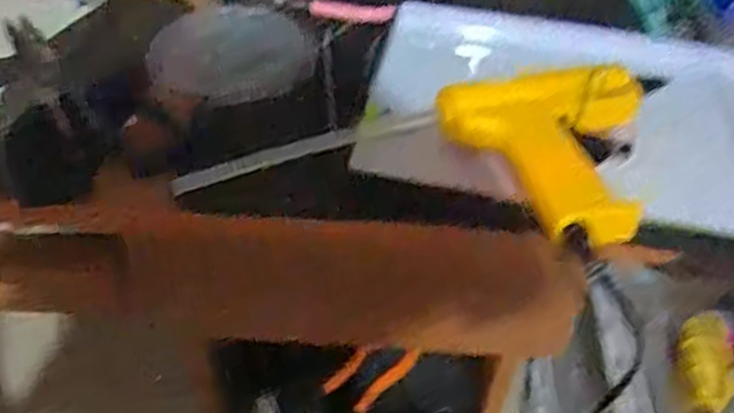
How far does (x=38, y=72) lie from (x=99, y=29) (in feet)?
0.194

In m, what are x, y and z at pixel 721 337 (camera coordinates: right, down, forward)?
(0.322, 0.119, 0.688)

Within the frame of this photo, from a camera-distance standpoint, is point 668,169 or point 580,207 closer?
point 580,207

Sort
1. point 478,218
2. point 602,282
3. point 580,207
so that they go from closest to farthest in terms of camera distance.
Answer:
point 580,207, point 478,218, point 602,282

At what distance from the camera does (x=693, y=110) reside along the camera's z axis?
1.510 ft

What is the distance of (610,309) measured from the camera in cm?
78.2

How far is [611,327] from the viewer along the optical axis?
0.784m

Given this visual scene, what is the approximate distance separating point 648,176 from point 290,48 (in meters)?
0.222

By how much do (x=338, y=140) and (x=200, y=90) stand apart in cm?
10.3

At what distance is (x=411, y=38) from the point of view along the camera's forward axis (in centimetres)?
50.0

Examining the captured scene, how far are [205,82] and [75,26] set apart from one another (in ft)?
0.392

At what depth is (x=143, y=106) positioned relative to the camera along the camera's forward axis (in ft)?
1.417

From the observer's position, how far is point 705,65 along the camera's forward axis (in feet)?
1.601

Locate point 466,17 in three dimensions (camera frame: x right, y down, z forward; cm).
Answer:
(6.5, -12.5, 50.1)

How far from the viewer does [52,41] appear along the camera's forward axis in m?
0.485

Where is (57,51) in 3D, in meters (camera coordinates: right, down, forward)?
(-0.197, -0.099, 0.483)

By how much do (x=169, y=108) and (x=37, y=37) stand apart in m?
0.121

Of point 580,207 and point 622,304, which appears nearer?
point 580,207

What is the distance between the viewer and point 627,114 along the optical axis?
1.380ft

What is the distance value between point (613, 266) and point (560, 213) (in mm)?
482

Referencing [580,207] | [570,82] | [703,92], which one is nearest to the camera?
[580,207]

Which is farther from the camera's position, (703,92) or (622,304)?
(622,304)

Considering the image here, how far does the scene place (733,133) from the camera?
1.463 ft
